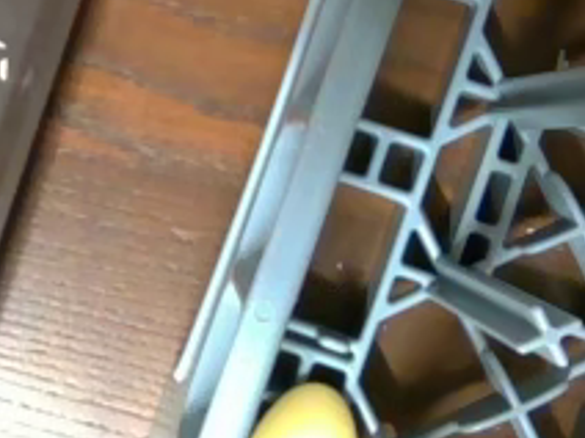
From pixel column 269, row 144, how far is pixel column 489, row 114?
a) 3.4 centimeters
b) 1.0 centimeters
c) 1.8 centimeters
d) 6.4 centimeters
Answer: d
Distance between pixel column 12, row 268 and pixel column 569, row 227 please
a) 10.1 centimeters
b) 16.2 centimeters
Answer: b
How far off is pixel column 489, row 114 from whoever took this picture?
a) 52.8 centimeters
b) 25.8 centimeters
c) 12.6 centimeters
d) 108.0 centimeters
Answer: b
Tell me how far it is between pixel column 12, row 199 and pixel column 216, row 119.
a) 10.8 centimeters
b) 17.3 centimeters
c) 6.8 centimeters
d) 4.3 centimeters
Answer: c
